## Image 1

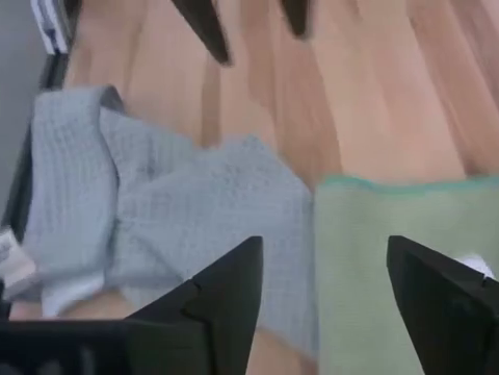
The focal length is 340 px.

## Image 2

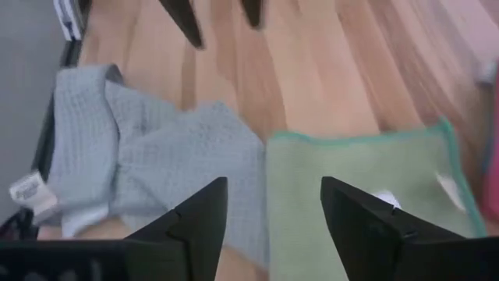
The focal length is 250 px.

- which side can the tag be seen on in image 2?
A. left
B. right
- A.
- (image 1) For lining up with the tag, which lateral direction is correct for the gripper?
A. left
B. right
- A.
